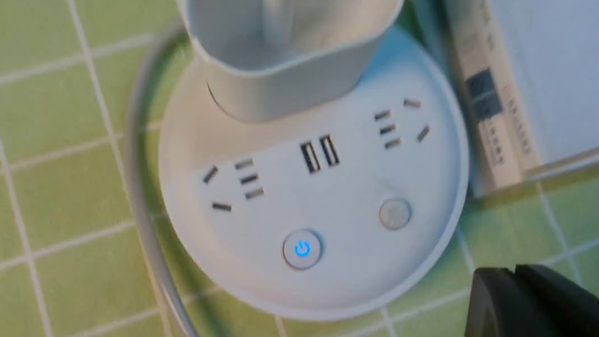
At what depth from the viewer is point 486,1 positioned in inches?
8.56

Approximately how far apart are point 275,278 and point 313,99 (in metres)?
0.075

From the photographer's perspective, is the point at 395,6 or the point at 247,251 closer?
the point at 395,6

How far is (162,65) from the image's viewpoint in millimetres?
246

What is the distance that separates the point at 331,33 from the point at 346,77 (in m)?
0.039

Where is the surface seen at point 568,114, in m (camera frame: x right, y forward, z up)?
(0.113, 0.210, 0.023)

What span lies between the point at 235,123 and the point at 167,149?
3.0 cm

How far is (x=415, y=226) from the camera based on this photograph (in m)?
0.215

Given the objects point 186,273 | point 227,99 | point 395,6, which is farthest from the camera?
point 186,273

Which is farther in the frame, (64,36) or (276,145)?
(64,36)

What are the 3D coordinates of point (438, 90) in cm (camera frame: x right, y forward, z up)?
(6.2, 22.5, 3.5)

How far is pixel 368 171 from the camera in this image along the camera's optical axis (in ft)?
0.711

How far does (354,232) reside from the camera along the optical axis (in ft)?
0.697

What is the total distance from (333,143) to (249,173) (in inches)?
1.50

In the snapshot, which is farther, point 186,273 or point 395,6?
point 186,273

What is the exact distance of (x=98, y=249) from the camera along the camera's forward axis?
236 millimetres

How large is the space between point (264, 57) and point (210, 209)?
6.9cm

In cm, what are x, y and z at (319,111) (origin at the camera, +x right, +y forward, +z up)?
(0.9, 21.8, 2.5)

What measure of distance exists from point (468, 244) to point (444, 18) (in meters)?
0.110

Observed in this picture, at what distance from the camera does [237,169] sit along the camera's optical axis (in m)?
0.213

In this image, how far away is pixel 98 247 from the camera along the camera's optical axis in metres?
0.236

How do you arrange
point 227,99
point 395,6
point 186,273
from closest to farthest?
point 395,6 < point 227,99 < point 186,273

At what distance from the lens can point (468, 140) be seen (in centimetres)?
24.3
